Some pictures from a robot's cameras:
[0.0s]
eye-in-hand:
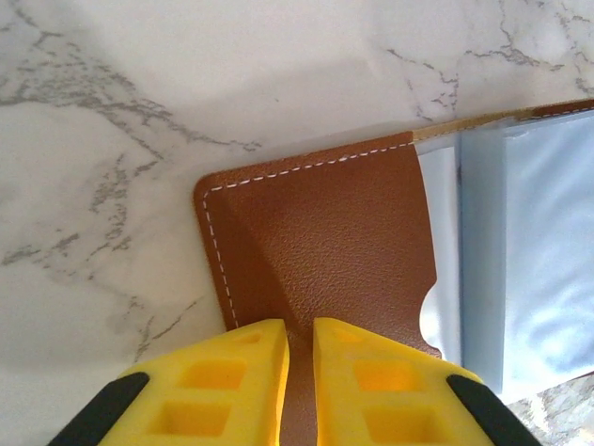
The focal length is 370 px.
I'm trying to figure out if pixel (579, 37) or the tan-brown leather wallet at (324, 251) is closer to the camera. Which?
The tan-brown leather wallet at (324, 251)
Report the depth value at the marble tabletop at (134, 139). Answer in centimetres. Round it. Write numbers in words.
Seven centimetres
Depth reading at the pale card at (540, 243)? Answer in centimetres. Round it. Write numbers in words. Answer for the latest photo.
Eleven centimetres
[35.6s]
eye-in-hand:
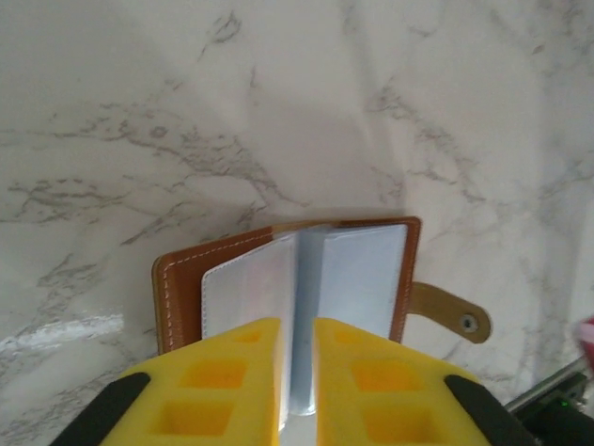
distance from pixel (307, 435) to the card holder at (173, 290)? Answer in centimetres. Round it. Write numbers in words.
Fifteen centimetres
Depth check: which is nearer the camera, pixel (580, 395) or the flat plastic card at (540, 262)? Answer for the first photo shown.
The flat plastic card at (540, 262)
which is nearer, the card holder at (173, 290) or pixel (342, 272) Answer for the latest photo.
The card holder at (173, 290)
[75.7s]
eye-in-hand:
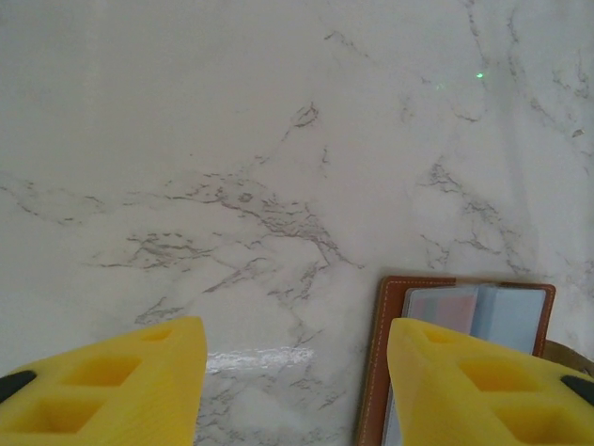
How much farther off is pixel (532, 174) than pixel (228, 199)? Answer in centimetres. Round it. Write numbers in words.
Ten centimetres
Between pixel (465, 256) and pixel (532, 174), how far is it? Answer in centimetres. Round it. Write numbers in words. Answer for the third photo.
Eight centimetres
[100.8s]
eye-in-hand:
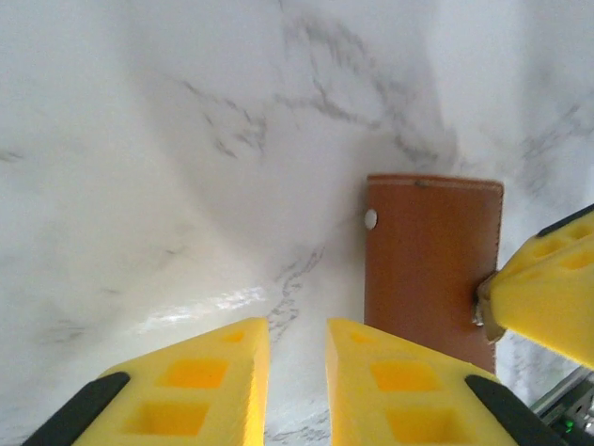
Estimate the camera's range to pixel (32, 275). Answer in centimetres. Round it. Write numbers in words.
Eight centimetres
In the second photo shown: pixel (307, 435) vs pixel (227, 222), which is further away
Pixel (307, 435)
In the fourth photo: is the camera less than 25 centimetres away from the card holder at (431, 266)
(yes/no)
Yes
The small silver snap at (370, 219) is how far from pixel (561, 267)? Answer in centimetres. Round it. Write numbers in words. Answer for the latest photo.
Six centimetres
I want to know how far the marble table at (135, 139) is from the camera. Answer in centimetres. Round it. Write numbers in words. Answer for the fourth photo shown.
Nine centimetres
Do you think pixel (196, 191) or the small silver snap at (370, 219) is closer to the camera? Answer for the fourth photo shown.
Pixel (196, 191)
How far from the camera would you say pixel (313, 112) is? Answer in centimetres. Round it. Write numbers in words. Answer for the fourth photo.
Twelve centimetres
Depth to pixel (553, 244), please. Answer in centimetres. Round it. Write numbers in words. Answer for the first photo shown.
Eleven centimetres
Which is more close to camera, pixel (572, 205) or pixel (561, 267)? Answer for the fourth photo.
Pixel (561, 267)
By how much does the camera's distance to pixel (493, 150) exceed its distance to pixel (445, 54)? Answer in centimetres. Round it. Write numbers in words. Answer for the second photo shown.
Five centimetres
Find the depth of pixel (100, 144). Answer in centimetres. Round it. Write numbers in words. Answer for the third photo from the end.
Twelve centimetres
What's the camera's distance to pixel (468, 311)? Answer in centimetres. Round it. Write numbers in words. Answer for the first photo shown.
Twelve centimetres
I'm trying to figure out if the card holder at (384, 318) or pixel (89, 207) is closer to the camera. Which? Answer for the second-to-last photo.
Pixel (89, 207)
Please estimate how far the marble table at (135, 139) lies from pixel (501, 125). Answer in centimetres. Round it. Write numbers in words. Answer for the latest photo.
Eighteen centimetres
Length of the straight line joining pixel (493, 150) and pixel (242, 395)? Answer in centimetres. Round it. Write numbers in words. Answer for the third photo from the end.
Twenty-five centimetres
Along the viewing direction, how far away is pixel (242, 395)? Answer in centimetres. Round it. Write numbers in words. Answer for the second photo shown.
Six centimetres
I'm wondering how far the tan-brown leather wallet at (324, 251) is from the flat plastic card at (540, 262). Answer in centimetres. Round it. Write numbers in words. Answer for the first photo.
Seven centimetres
